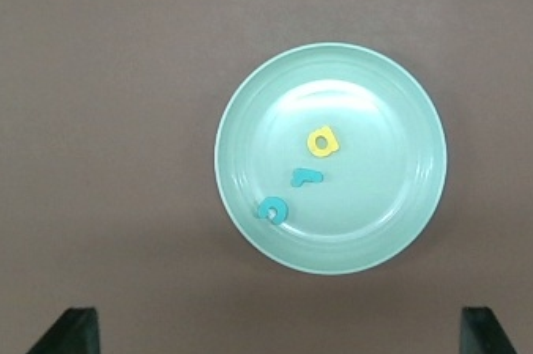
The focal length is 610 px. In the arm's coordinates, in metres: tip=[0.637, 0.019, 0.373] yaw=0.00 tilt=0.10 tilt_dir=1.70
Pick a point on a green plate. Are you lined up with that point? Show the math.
Green plate: at (410, 109)
Spot straight below the gripper: (315, 166)
Error right in the image ≈ 0.083 m
Error up in the image ≈ 0.049 m
Image right, in the arm's axes = (cos(yaw), sin(yaw)) = (cos(0.00), sin(0.00)) = (1.000, 0.000)
Image up, in the arm's axes = (-sin(yaw), cos(yaw)) = (0.000, 1.000)
Move = error right * image right + error up * image up = 0.083 * (1.000, 0.000) + 0.049 * (0.000, 1.000) = (0.083, 0.049) m
Goal = tip + move = (0.637, 0.019) + (0.083, 0.049) = (0.720, 0.068) m
Distance to move = sqrt(0.083^2 + 0.049^2) = 0.096 m
Lined up (within 0.02 m)? 0.096 >= 0.02, so no
